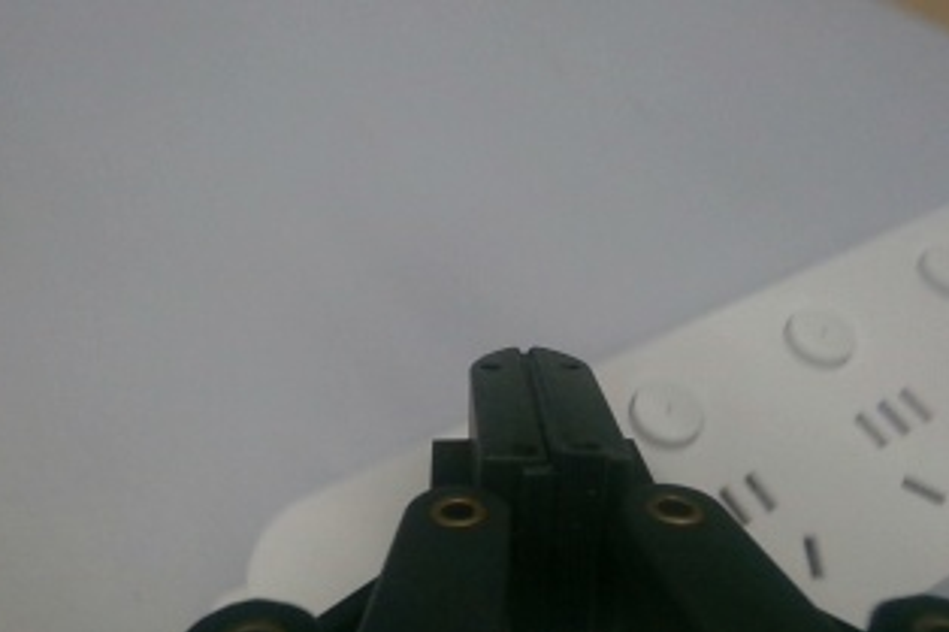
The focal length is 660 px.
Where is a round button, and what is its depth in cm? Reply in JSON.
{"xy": [669, 412], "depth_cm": 12.8}
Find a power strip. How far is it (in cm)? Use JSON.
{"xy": [871, 376], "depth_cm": 13.5}
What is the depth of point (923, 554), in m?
0.12
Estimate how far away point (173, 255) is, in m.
0.19
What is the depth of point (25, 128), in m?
0.22
